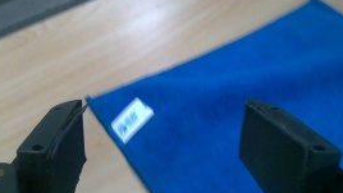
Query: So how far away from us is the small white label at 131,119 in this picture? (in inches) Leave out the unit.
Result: 9.1
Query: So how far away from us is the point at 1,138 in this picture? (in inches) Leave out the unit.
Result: 8.6
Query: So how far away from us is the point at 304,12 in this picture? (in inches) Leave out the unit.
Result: 13.5
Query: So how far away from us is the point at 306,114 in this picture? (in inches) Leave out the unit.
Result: 9.9
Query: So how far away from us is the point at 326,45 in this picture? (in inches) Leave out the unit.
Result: 12.0
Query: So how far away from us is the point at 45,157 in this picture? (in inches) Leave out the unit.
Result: 2.5
